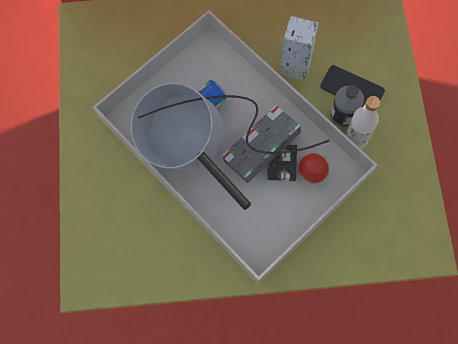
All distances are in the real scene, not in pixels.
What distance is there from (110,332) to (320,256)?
960mm

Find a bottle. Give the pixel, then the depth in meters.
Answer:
(346, 104), 1.495 meters

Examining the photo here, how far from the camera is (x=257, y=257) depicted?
1.50 meters

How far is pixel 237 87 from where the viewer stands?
1641 millimetres

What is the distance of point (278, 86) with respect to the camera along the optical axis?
63.47 inches

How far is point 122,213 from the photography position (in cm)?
154.7

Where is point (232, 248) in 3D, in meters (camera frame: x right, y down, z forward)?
(0.008, 0.186, 1.508)

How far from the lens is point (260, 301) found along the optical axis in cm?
214.9

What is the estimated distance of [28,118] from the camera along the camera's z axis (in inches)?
94.15

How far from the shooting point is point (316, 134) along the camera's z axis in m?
1.59

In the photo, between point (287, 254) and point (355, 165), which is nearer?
point (287, 254)

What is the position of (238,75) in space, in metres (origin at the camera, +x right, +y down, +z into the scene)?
(0.026, -0.257, 1.651)

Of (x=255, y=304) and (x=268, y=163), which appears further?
(x=255, y=304)

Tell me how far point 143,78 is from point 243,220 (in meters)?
0.46

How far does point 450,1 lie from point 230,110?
135.0 centimetres

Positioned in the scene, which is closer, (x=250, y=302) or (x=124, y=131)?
(x=124, y=131)

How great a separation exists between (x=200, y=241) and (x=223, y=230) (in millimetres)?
63

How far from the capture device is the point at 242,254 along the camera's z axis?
1.50m
